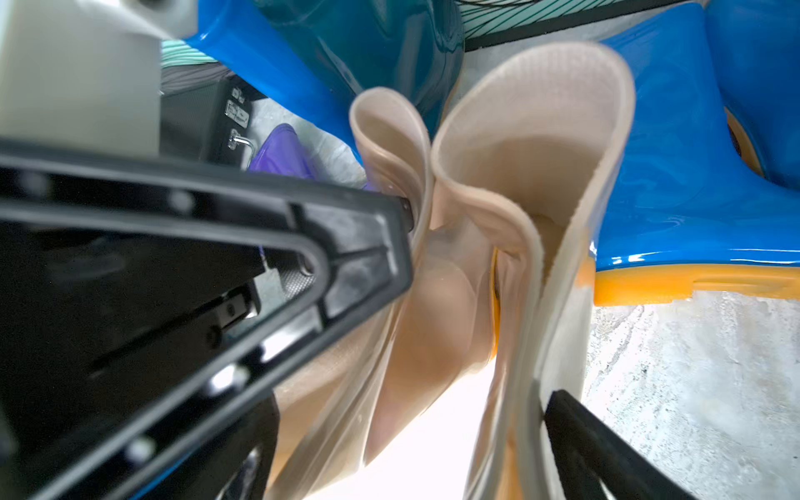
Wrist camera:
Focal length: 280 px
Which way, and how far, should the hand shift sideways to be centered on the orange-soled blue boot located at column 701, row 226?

Right 234 millimetres.

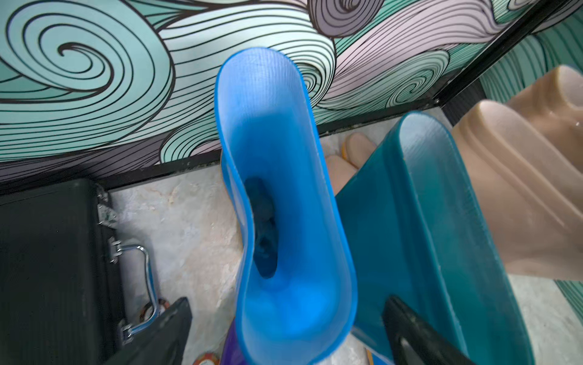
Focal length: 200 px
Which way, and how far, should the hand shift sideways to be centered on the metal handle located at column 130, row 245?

Left 232 millimetres.

